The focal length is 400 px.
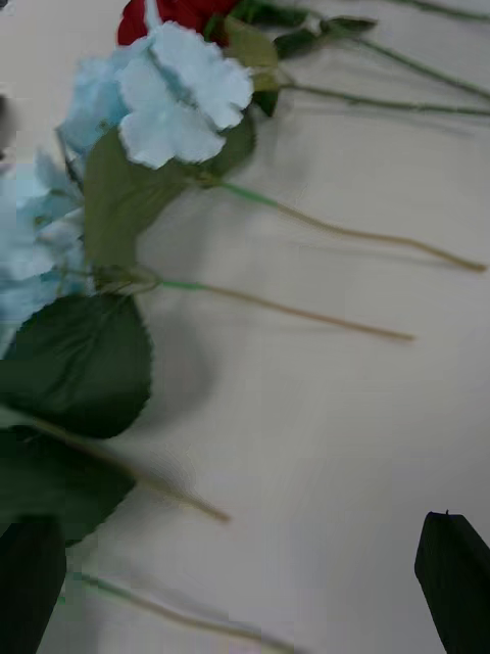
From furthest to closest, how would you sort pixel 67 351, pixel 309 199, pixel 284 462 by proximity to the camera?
pixel 309 199 → pixel 284 462 → pixel 67 351

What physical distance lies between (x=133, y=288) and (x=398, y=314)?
19.2 cm

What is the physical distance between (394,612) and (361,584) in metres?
0.022

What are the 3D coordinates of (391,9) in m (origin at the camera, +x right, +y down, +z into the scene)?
(0.147, -0.314, 0.390)

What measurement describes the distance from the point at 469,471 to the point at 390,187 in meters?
0.215

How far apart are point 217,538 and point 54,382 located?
13.2 centimetres

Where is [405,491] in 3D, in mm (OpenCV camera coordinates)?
(100, 100, 243)

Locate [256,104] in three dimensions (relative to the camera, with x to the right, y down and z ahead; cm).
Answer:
(1.2, -19.7, 35.2)

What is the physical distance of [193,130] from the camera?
0.754 ft

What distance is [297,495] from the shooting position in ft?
0.803

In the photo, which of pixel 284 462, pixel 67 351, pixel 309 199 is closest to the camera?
pixel 67 351

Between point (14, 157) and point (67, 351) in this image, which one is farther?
point (14, 157)

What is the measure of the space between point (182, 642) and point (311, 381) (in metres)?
0.168

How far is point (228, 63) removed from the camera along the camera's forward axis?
0.732 ft

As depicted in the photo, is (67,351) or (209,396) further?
(209,396)

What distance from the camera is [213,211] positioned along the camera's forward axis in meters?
0.318

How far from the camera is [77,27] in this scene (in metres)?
0.400

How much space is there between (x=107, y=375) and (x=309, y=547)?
154 millimetres

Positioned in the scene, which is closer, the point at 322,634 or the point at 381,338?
the point at 322,634

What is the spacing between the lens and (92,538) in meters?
0.241

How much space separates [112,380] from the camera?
0.675 ft

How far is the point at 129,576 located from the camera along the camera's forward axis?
23.3 cm

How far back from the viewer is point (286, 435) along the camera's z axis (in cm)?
25.7
